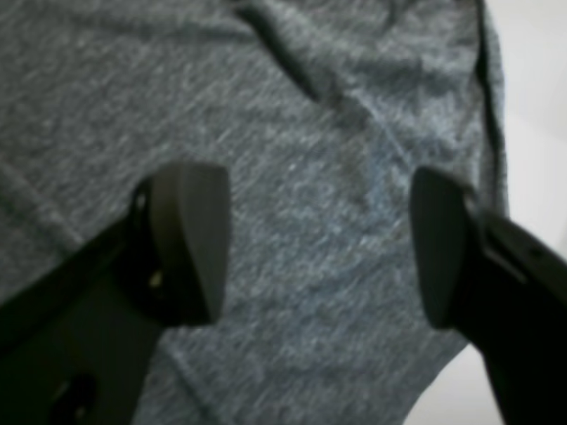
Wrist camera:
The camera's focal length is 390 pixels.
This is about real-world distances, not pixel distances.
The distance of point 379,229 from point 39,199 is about 16.3 centimeters.
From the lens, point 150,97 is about 18.8 centimeters away.
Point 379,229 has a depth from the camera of 21.7 centimeters.
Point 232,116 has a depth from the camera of 19.9 centimeters.
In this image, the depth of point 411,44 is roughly 23.8 centimeters.
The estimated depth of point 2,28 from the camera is 17.4 centimeters.
